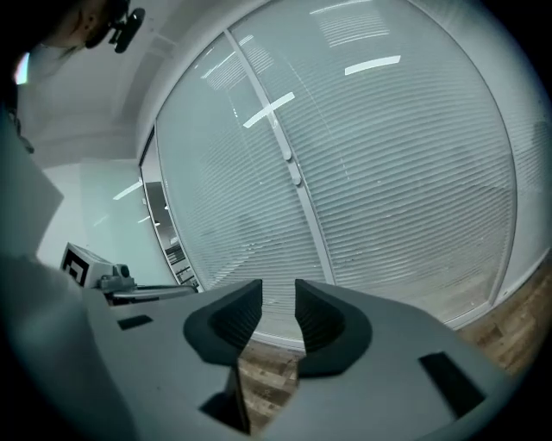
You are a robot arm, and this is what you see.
Q1. From the camera, how far is the surface at [314, 228] (centimetres)? Format: JSON
A1. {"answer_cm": 50.9}

Q2. Depth to the surface at [162, 215], please. Report lengths in centimetres. Format: JSON
A2. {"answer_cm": 239.4}

Q3. Say whether the surface at [277, 140] sits closer to the lens than the surface at [342, 114] does. Format: JSON
A3. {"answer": false}

